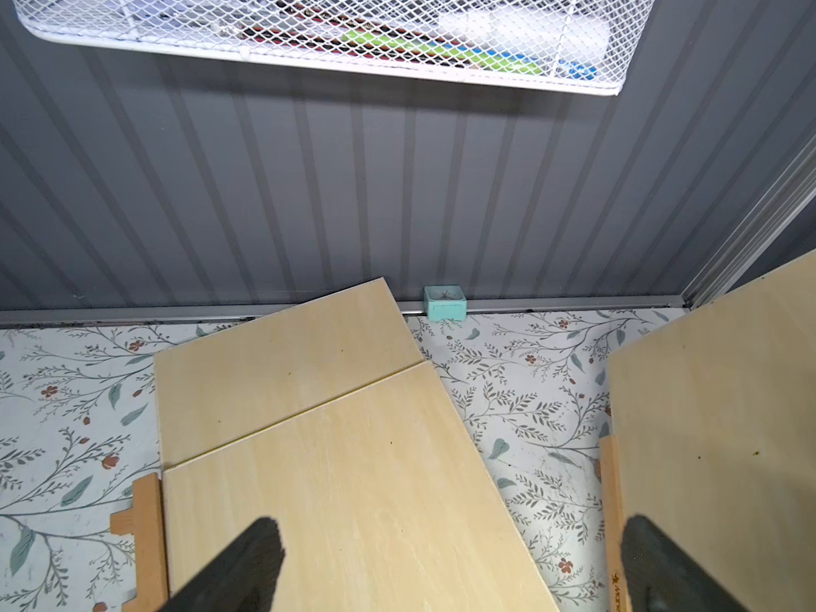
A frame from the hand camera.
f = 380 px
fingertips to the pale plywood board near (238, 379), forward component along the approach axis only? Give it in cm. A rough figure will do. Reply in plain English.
Only counting the approach direction, the pale plywood board near (238, 379) is forward of the fingertip plane by 30cm.
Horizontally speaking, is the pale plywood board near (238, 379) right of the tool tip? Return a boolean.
false
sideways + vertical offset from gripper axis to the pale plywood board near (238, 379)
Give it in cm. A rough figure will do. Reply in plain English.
Aligning the claw with the pale plywood board near (238, 379) in the end effector's frame takes 25cm left and 17cm down.
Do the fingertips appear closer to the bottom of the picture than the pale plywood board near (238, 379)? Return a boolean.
True.
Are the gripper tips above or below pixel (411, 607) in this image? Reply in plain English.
The gripper tips appear above pixel (411, 607) in the image.
